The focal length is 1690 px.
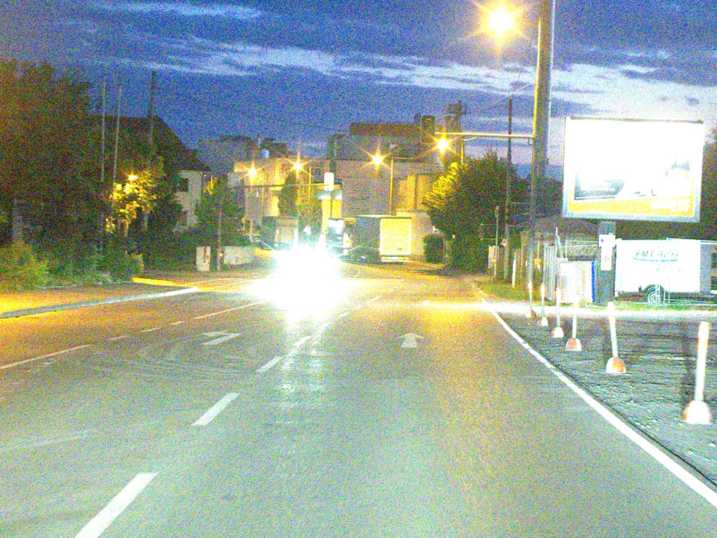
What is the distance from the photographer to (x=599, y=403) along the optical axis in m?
16.4

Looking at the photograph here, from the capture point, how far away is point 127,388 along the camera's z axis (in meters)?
17.4

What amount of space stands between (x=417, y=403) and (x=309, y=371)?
165 inches

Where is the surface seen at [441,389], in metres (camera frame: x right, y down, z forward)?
(0.86, 1.25, 17.56)

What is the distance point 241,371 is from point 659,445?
7882 mm

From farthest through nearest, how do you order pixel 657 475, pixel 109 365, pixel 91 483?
pixel 109 365
pixel 657 475
pixel 91 483

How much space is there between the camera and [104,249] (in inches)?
2162

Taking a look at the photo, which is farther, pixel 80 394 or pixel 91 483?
pixel 80 394

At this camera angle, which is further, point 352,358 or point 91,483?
point 352,358

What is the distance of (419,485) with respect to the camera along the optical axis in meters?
10.6

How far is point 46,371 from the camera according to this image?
19.1m

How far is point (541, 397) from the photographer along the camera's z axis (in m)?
17.0

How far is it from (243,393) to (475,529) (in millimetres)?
8006

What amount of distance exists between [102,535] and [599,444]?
5427 millimetres

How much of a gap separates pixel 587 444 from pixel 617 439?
0.40 metres

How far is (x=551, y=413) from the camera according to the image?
15.4 metres

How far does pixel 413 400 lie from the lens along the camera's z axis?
16328mm

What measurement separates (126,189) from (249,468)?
50346mm

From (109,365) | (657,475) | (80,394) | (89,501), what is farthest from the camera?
(109,365)

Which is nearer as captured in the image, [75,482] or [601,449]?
[75,482]

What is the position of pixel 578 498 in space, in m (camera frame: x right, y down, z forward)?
(1.34, 1.39, 10.28)

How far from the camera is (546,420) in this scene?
1486 cm

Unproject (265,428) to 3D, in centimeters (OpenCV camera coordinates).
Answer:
(-76, 129, 1380)
